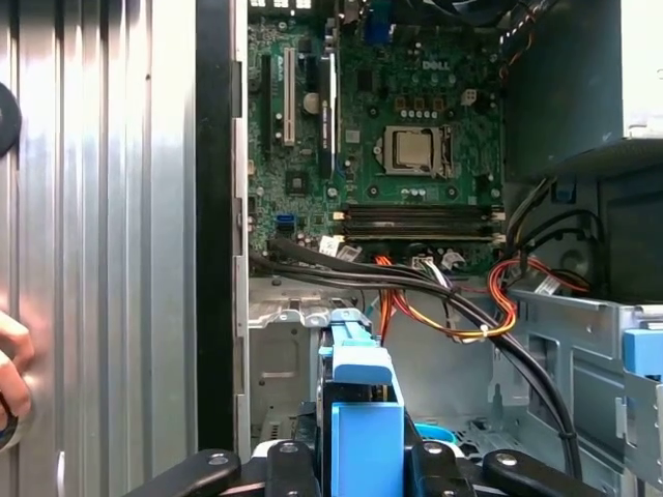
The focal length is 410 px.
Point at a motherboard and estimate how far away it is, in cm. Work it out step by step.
Location: (376, 137)
Endpoints: (366, 253), (380, 43)
Size in the image = √((380 - 366)² + (253 - 43)²) = 210 px
True size ≈ 19.9 cm
Depth = focal length × true size / size in the image = 410 × 19.9 / 210 = 38.9 cm
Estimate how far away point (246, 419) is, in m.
0.23
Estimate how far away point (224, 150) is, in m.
0.22
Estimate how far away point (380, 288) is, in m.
0.31
